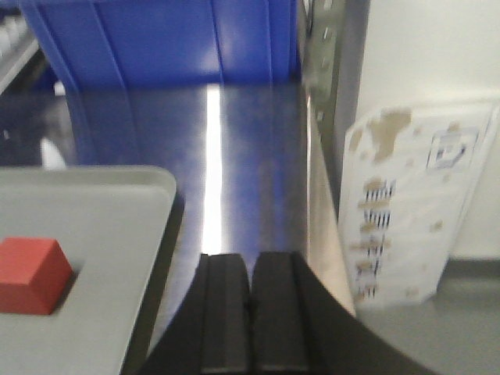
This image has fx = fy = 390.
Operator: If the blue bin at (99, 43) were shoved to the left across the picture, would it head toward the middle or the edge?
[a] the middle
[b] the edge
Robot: b
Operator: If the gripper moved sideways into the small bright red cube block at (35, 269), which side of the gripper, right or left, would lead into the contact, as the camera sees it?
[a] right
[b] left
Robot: b
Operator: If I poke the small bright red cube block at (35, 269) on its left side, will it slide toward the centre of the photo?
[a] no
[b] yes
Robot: b
